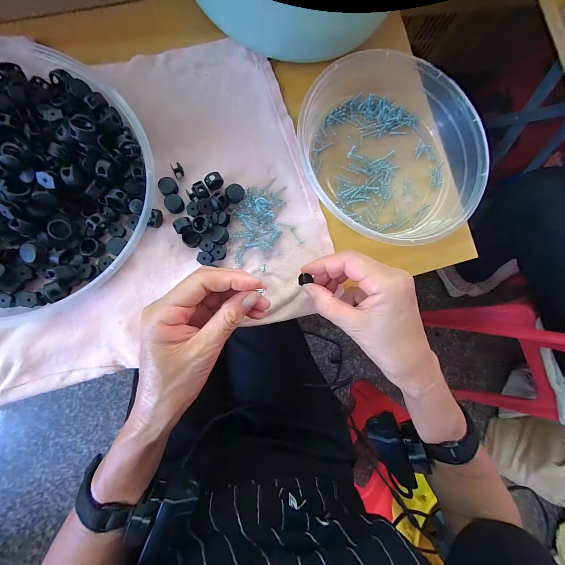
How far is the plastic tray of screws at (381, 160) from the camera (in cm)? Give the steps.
Edges: (390, 49), (391, 244)
True span ~ 21.3 cm
Span in pixels = sqrt((391 - 390)**2 + (244 - 49)**2) = 195 px
Focal length ~ 240 px
Depth = focal length * true span / span in pixels = 240 * 21.3 / 195 = 26.2 cm
